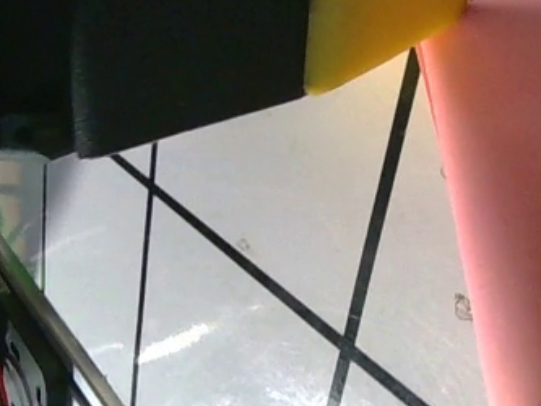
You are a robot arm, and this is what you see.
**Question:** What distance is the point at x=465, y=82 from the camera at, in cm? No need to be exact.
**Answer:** 11 centimeters.

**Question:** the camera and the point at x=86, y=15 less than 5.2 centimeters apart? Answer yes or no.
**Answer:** No.

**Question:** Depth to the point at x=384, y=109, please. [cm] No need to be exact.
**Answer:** 13 centimeters.

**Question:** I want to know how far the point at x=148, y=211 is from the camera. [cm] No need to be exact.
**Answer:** 23 centimeters.

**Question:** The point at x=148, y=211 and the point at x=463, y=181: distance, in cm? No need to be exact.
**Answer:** 13 centimeters.

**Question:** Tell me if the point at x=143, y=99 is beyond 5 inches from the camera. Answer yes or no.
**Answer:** No.

